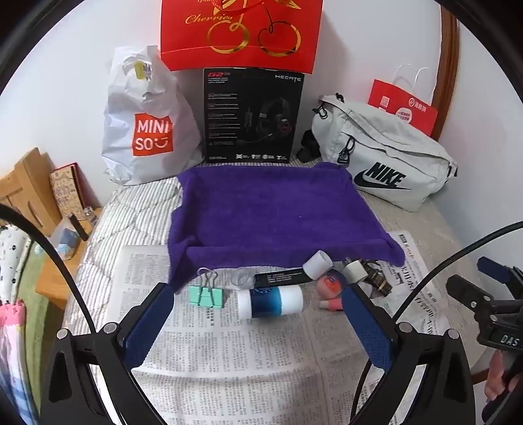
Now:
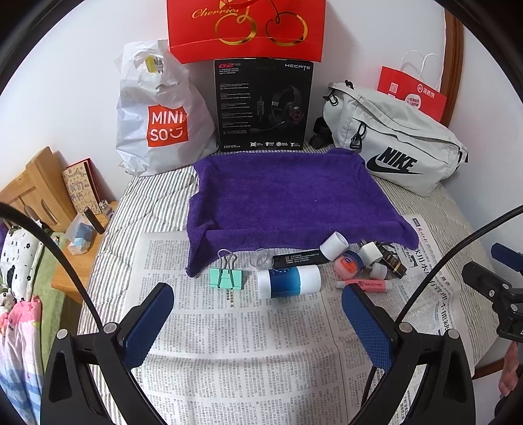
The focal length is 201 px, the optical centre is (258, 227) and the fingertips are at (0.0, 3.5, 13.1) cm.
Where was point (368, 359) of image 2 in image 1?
[352, 378]
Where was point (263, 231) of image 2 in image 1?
[245, 248]
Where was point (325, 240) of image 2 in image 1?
[308, 258]
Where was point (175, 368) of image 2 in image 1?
[156, 386]
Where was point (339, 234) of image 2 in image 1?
[323, 253]
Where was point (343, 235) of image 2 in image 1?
[327, 253]
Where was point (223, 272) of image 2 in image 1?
[204, 290]
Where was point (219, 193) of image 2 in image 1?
[202, 207]
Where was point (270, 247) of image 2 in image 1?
[252, 265]
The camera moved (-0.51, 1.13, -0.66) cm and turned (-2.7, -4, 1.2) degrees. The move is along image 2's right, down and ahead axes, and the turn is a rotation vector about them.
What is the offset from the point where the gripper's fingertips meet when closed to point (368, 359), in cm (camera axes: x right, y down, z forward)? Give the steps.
In image 1: (352, 378)
Lens distortion: too large to triangulate
Estimated depth ≈ 17.6 cm
Right of the camera ≈ 13.3 cm
Down from the camera ≈ 15.9 cm
From the fingertips = (right, down, depth) - fingertips = (13.3, 15.9, 17.6) - (0.0, 3.5, 13.1) = (13.3, 12.4, 4.5) cm
Would closing now pinch that exact spot? no
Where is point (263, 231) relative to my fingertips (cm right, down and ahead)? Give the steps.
In image 1: (245, 248)
Lens distortion: small
Corrected for the turn = (245, 248) rotated by (2.7, 4, -1.2) degrees = (259, 239)
Parallax in y = 239 - 231 = 8 px, too small to triangulate
Estimated depth ≈ 26.5 cm
Right of the camera = (x - centre x) × depth / focal length = (263 - 258) × 26.5 / 201 = 0.7 cm
Down from the camera = (y - centre y) × depth / focal length = (231 - 227) × 26.5 / 201 = 0.5 cm
From the fingertips = (right, down, depth) - fingertips = (0.7, 0.5, 26.5) - (0.0, 3.5, 13.1) = (0.7, -3.0, 13.4) cm
Would closing now pinch that exact spot? no
